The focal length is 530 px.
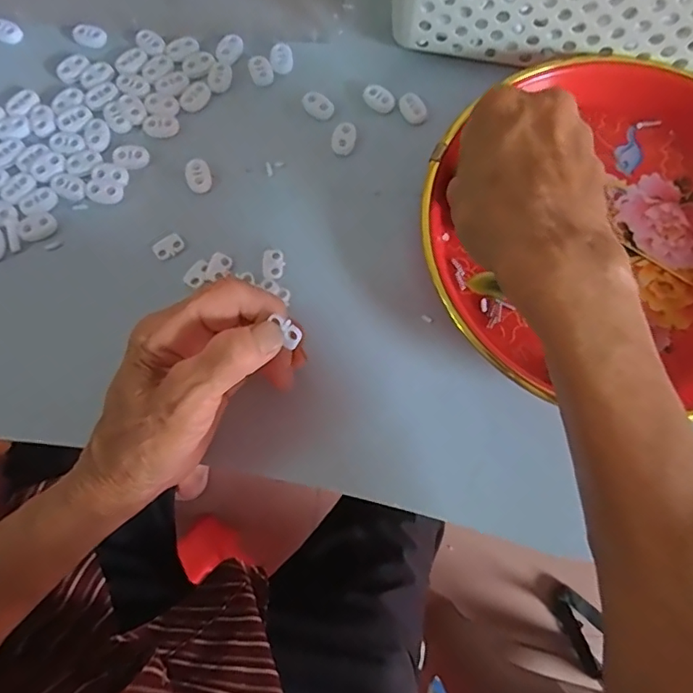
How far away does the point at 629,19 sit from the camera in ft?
0.991

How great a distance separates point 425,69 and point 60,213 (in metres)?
0.256

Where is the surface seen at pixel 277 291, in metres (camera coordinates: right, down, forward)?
(-0.041, -0.033, 0.316)

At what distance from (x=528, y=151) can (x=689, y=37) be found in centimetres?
17.1

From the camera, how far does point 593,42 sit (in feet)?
1.054

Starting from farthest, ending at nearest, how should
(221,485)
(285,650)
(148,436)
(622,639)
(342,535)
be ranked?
(221,485)
(342,535)
(285,650)
(148,436)
(622,639)

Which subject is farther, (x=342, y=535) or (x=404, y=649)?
(x=342, y=535)

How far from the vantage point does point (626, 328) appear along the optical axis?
0.204m

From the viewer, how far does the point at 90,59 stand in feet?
1.163

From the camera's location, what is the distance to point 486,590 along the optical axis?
909mm

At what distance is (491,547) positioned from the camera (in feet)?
3.069

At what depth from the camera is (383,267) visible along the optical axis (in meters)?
0.321

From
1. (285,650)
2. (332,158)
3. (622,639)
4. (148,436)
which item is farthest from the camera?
(285,650)

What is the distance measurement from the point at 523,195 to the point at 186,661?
1.290 ft

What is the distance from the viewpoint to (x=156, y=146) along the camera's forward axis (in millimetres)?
340

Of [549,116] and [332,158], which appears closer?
[549,116]

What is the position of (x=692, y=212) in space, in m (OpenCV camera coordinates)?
(0.212, -0.082, 0.325)

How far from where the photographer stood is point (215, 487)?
1.029 m

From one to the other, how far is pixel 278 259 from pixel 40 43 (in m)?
0.230

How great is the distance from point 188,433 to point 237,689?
0.860ft

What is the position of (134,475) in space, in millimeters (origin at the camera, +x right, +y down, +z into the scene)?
(-95, 58, 238)

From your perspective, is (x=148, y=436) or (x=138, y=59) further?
(x=138, y=59)

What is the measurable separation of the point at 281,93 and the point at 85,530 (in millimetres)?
286
